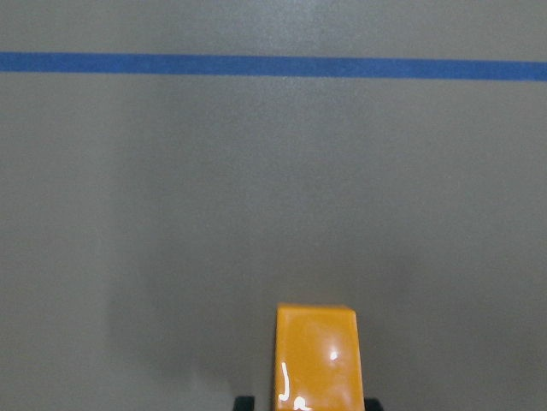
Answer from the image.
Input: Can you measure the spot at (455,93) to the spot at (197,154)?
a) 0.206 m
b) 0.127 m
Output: b
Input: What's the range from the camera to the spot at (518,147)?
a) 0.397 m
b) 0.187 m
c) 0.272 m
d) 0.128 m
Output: b
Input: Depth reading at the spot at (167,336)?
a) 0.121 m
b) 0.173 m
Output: b
